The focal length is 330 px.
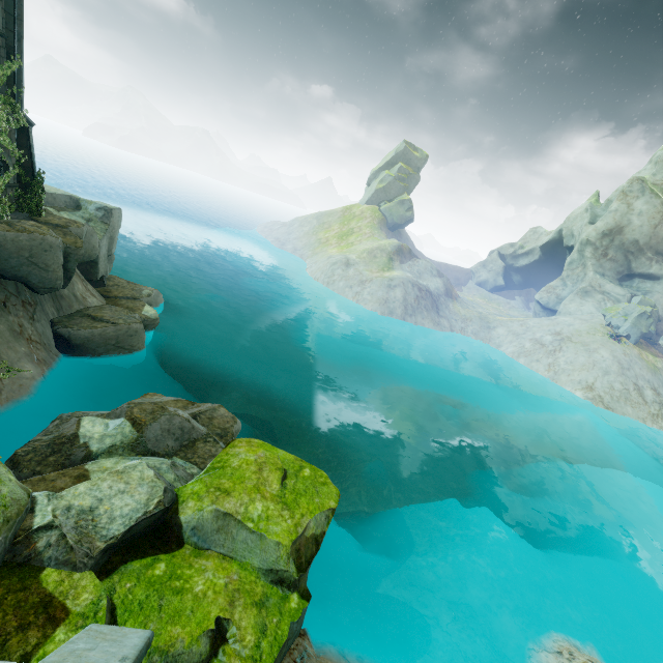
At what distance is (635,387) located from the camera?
36.1 m

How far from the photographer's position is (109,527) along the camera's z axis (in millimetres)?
6418

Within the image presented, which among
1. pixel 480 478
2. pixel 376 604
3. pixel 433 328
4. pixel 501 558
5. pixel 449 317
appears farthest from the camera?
pixel 449 317

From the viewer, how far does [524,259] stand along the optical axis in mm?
67125

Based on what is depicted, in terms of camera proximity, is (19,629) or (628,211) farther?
(628,211)

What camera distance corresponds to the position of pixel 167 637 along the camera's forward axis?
556 centimetres

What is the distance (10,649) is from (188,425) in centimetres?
687

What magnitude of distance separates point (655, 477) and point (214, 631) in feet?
130

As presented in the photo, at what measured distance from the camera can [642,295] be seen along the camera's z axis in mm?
44031

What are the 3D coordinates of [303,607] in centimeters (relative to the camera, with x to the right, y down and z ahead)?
(-61, 590, 709)

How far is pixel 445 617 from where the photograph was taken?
413 inches

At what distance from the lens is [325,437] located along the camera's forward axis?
25328 mm

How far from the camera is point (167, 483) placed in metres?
7.92

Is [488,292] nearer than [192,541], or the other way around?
[192,541]

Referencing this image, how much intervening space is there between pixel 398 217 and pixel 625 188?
33.5m

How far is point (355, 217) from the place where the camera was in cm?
6316

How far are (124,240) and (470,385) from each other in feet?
184

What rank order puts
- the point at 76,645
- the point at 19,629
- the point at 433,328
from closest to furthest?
the point at 76,645, the point at 19,629, the point at 433,328

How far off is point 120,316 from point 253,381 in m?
17.3

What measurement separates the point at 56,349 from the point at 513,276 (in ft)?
241

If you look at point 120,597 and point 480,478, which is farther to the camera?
point 480,478

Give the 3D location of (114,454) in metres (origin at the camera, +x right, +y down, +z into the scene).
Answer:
(-6.00, 3.40, 9.17)

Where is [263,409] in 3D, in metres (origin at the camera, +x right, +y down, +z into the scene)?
(-5.46, 6.30, 26.69)
